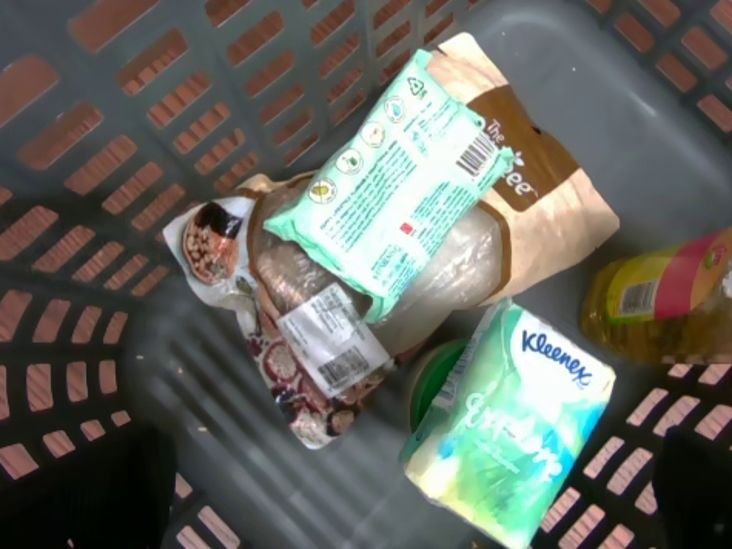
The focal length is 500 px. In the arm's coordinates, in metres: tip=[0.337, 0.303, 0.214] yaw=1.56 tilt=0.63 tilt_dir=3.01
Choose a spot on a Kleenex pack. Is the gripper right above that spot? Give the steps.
Kleenex pack: pixel (518, 418)
Spot straight below the gripper: (373, 391)
Gap right in the image ≈ 0.048 m
Gap up in the image ≈ -0.003 m
Image right, in the arm's axes = (cos(yaw), sin(yaw)) = (cos(1.56), sin(1.56)) = (0.011, 1.000)
Image up, in the arm's axes = (-sin(yaw), cos(yaw)) = (-1.000, 0.011)
Move = gap right × image right + gap up × image up = 0.048 × (0.011, 1.000) + (-0.003) × (-1.000, 0.011) = (0.004, 0.048) m
Goal = tip + move = (0.337, 0.303) + (0.004, 0.048) = (0.341, 0.351) m
Length of the move = √(0.004² + 0.048²) = 0.048 m
Lined up (within 0.02 m)? 0.048 ≥ 0.02, so no
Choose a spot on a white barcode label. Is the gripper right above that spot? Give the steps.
White barcode label: pixel (327, 336)
Spot straight below the gripper: (373, 391)
Gap right in the image ≈ -0.024 m
Gap up in the image ≈ 0.028 m
Image right, in the arm's axes = (cos(yaw), sin(yaw)) = (cos(1.56), sin(1.56)) = (0.011, 1.000)
Image up, in the arm's axes = (-sin(yaw), cos(yaw)) = (-1.000, 0.011)
Move = gap right × image right + gap up × image up = -0.024 × (0.011, 1.000) + 0.028 × (-1.000, 0.011) = (-0.028, -0.024) m
Goal = tip + move = (0.337, 0.303) + (-0.028, -0.024) = (0.309, 0.279) m
Length of the move = √((-0.028)² + (-0.024)²) = 0.037 m
Lined up (within 0.02 m)? 0.037 ≥ 0.02, so no
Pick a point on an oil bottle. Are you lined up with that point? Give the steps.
Oil bottle: pixel (726, 287)
Spot straight below the gripper: (373, 391)
Gap right in the image ≈ 0.126 m
Gap up in the image ≈ 0.043 m
Image right, in the arm's axes = (cos(yaw), sin(yaw)) = (cos(1.56), sin(1.56)) = (0.011, 1.000)
Image up, in the arm's axes = (-sin(yaw), cos(yaw)) = (-1.000, 0.011)
Move = gap right × image right + gap up × image up = 0.126 × (0.011, 1.000) + 0.043 × (-1.000, 0.011) = (-0.042, 0.126) m
Goal = tip + move = (0.337, 0.303) + (-0.042, 0.126) = (0.295, 0.429) m
Length of the move = √((-0.042)² + 0.126²) = 0.133 m
Lined up (within 0.02 m)? 0.133 ≥ 0.02, so no
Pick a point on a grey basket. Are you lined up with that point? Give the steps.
Grey basket: pixel (50, 225)
Spot straight below the gripper: (373, 391)
Gap right in the image ≈ -0.121 m
Gap up in the image ≈ 0.063 m
Image right, in the arm's axes = (cos(yaw), sin(yaw)) = (cos(1.56), sin(1.56)) = (0.011, 1.000)
Image up, in the arm's axes = (-sin(yaw), cos(yaw)) = (-1.000, 0.011)
Move = gap right × image right + gap up × image up = -0.121 × (0.011, 1.000) + 0.063 × (-1.000, 0.011) = (-0.064, -0.120) m
Goal = tip + move = (0.337, 0.303) + (-0.064, -0.120) = (0.273, 0.183) m
Length of the move = √((-0.064)² + (-0.120)²) = 0.136 m
Lined up (within 0.02 m)? 0.136 ≥ 0.02, so no
